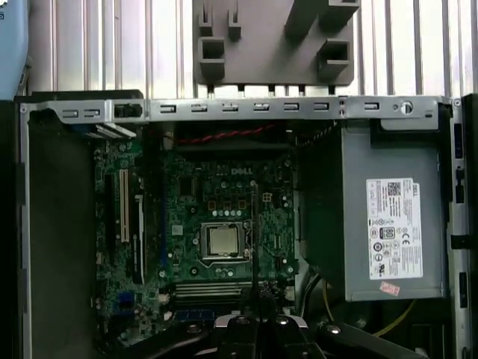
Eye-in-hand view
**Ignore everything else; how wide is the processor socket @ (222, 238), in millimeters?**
54mm or so.

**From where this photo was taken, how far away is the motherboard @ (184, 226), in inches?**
That's 14in.

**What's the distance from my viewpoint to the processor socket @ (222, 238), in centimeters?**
It's roughly 36cm from the lens.

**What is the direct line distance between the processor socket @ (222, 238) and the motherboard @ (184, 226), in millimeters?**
They're about 50mm apart.

